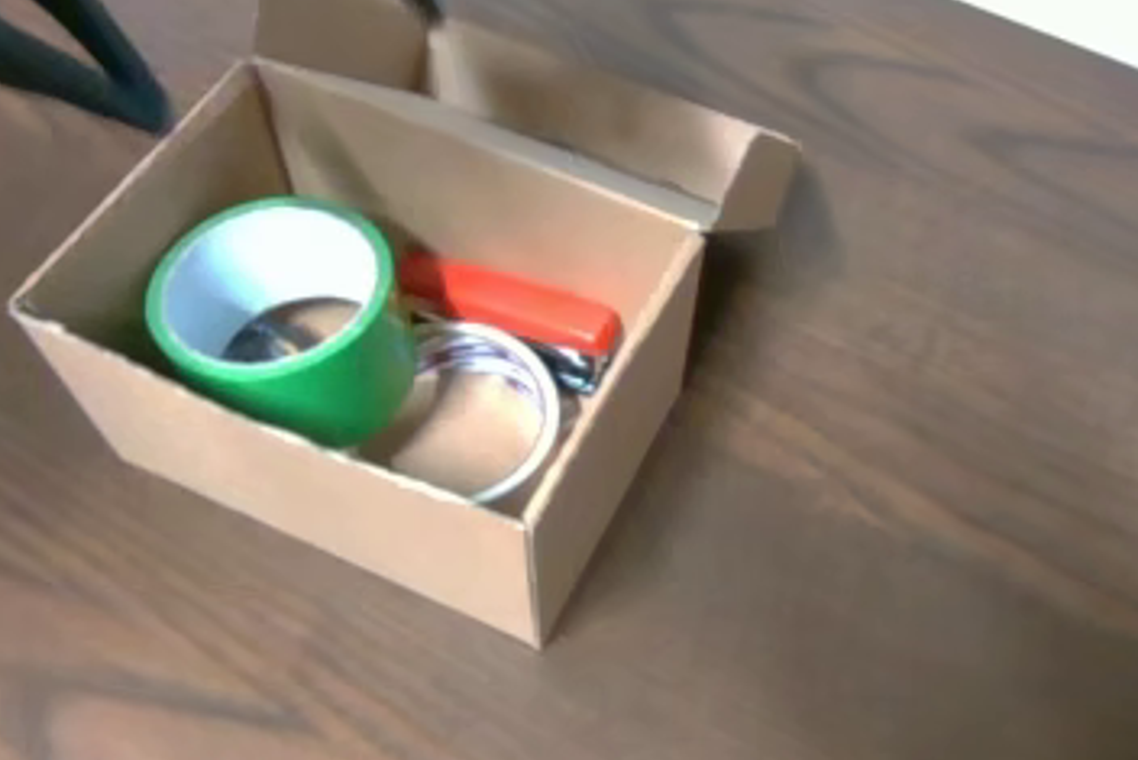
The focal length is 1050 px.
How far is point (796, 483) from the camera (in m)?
0.44
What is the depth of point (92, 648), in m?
0.39
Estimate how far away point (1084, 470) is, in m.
0.46
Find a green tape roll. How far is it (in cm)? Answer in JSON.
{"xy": [289, 250], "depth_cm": 40.2}
